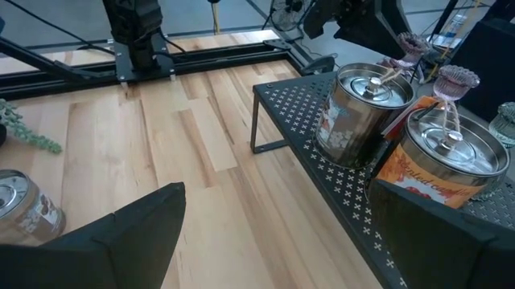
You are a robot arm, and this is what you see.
Should the orange label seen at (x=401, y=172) be moved right or left so that it lands in the horizontal middle of the photo?
Answer: left
Which way, up or down in the image, would the tin seen at (x=365, y=101) have to slide to end up at the orange label?
Answer: down
Left or right: in which direction does the tin seen at (x=365, y=101) need to move to be horizontally centred, with the camera kept still?
Answer: left
I'm curious, is the tin seen at (x=365, y=101) wider than 3 centimeters?
Answer: yes
